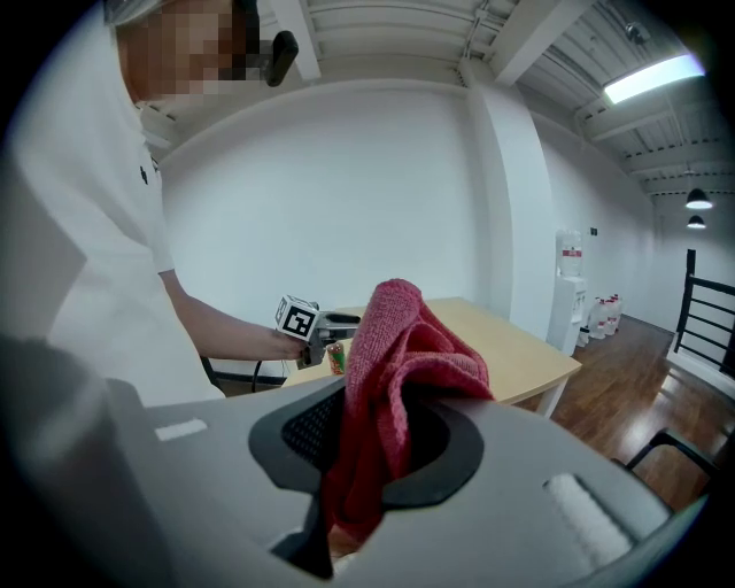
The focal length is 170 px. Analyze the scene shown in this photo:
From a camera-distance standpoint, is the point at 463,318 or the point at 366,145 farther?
the point at 366,145

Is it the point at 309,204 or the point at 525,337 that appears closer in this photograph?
the point at 525,337

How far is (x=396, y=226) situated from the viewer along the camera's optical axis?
120.4 centimetres

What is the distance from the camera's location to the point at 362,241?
1.228 metres

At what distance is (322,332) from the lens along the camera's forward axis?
34.4 centimetres

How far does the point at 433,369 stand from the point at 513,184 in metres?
1.507

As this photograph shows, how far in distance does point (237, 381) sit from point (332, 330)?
206.9cm

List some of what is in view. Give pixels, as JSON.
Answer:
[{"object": "cloth", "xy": [397, 368]}]

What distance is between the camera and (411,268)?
4.158ft

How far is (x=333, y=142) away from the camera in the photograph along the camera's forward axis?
3.473 feet

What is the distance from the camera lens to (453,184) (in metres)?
1.128

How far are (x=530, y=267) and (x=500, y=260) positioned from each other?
0.774ft

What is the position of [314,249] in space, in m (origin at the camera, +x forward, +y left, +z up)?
(1.238, 0.415, 0.310)

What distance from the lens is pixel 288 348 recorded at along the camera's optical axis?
32.3 cm

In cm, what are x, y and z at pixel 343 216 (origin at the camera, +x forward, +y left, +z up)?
(118.7, 18.7, 54.1)

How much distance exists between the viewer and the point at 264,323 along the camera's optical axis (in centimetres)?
136.4

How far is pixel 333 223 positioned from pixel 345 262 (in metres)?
0.298

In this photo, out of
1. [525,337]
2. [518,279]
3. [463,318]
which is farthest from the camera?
[518,279]
